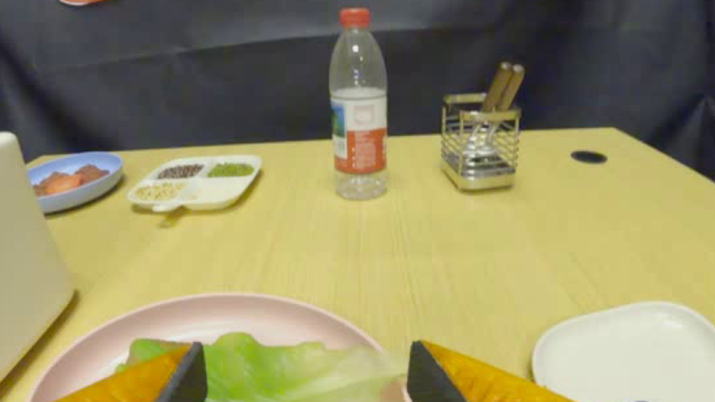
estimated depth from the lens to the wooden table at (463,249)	0.380m
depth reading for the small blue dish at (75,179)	0.508m
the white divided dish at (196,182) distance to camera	0.521m
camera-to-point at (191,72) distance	0.757m
